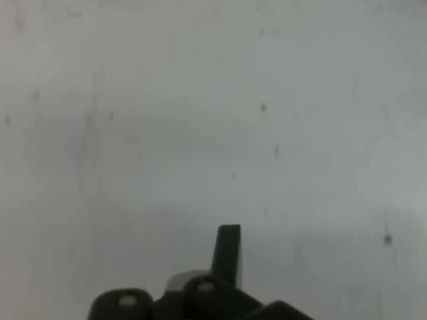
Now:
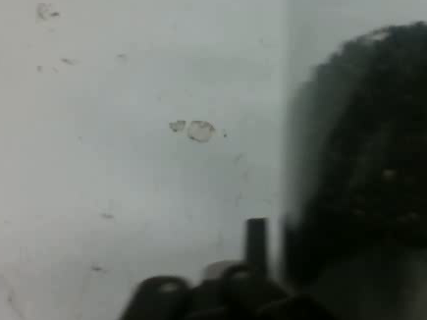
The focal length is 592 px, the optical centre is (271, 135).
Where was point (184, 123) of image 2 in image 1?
out of view
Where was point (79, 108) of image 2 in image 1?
out of view
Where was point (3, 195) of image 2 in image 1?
out of view
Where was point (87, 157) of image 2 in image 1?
out of view
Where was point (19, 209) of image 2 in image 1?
out of view
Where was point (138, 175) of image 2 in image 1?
out of view
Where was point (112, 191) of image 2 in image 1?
out of view
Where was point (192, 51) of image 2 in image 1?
out of view
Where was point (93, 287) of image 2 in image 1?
out of view
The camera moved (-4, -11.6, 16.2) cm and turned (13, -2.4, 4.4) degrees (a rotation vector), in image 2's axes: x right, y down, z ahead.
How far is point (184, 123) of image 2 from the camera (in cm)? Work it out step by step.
In image 1: out of view, so can't triangulate
Estimated depth ~ 26.8 cm
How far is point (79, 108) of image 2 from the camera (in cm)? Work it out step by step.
In image 1: out of view, so can't triangulate
Estimated depth ~ 27.5 cm
